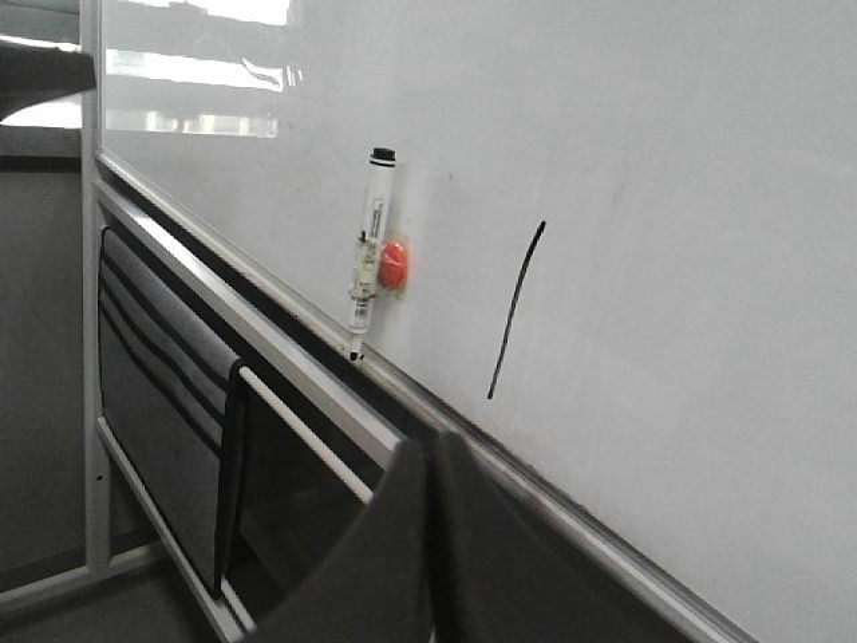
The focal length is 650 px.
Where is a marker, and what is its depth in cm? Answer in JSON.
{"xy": [382, 161], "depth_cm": 37.4}
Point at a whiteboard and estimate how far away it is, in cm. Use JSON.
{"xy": [676, 137], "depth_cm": 26.3}
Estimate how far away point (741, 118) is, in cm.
24.4
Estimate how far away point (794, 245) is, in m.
0.235
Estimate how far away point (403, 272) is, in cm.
40.0
